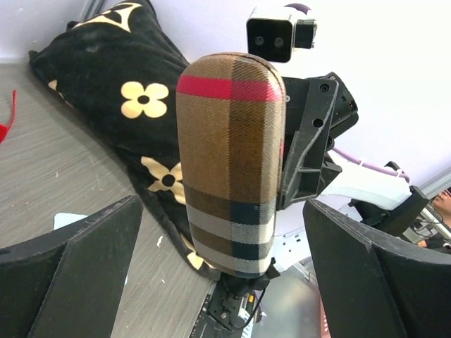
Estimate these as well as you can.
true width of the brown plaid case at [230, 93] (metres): 0.06
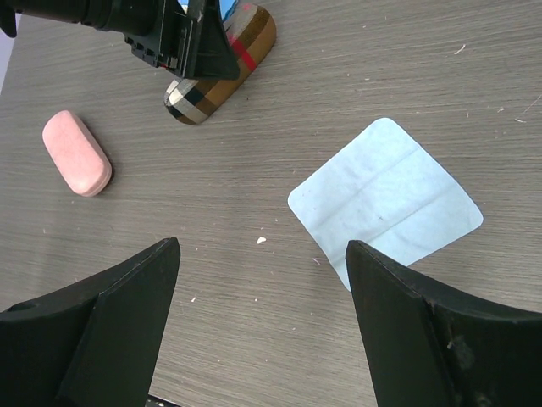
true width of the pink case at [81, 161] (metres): 0.06
